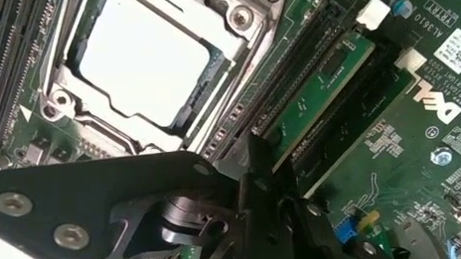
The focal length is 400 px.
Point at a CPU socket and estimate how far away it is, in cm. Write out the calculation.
Location: (158, 44)
Opposite edges: (58, 25), (247, 81)
Apparent size = √((247 - 58)² + (81 - 25)²) = 197 px
Physical size ≈ 7.7 cm
Distance = focal length · physical size / apparent size = 400 · 7.7 / 197 = 15.6 cm
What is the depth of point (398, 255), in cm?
14.6
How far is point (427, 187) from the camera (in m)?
0.169
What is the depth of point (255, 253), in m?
0.088
